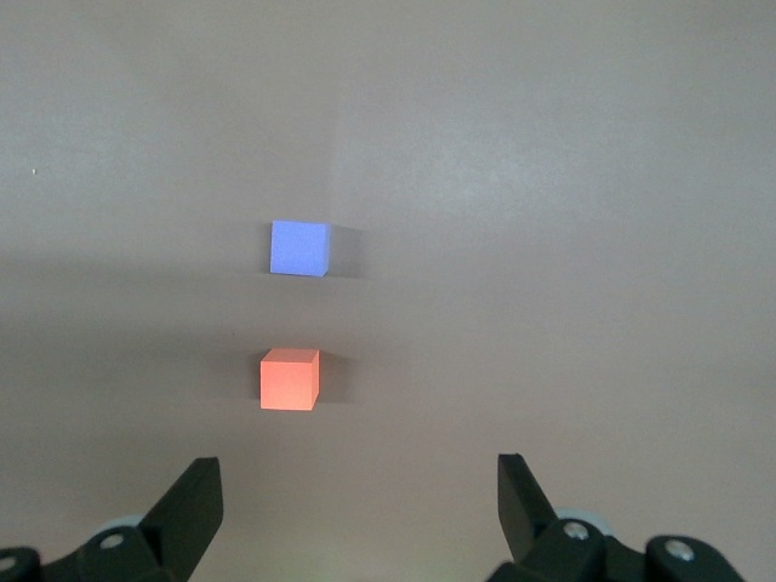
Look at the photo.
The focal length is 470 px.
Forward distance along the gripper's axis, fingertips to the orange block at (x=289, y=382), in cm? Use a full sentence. Moving straight along its axis, the tool tip reaches the level of the orange block at (x=289, y=382) after 39.1 centimetres.
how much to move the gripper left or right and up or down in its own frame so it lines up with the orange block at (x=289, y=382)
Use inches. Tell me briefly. Move 4.2 inches to the left and 3.7 inches down.
